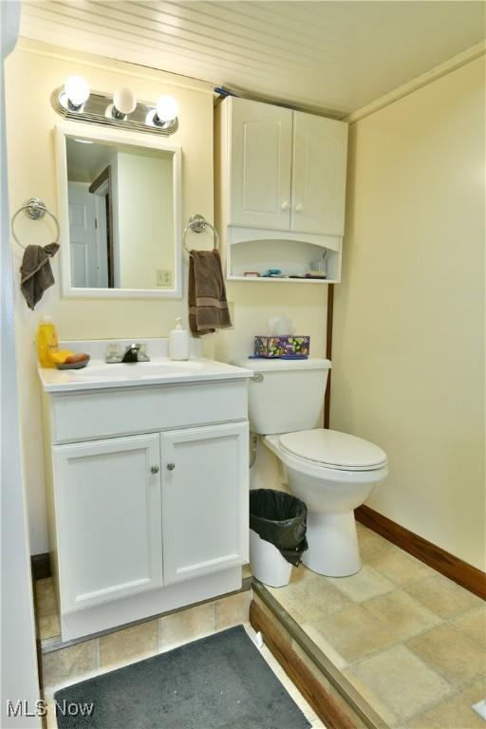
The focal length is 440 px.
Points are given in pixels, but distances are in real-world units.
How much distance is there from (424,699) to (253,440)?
1.15m

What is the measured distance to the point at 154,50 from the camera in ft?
5.44

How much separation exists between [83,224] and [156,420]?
2.80 ft

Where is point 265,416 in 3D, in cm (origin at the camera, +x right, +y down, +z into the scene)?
(10, 23, 200)

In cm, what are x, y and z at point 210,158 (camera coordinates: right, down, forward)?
(-14, -90, 195)

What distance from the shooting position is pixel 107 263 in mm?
1791

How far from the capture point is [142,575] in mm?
1461

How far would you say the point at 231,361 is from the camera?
2084mm

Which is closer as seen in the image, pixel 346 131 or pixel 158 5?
pixel 158 5

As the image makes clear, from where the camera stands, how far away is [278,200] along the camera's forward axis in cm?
201

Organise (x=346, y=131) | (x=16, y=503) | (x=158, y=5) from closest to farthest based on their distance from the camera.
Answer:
(x=16, y=503)
(x=158, y=5)
(x=346, y=131)

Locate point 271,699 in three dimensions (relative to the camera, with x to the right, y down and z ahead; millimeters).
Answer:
(86, 1024, 1358)

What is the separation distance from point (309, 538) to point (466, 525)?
609 mm

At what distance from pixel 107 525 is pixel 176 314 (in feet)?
3.04

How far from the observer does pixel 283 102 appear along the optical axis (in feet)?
6.79

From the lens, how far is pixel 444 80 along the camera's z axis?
1.73 meters

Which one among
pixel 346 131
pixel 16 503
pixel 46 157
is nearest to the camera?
pixel 16 503

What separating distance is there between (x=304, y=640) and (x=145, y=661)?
54cm

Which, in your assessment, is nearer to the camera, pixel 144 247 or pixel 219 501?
pixel 219 501

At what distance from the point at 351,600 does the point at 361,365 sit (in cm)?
107

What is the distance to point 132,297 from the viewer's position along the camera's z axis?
1.85 metres

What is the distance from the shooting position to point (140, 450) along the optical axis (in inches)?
55.9
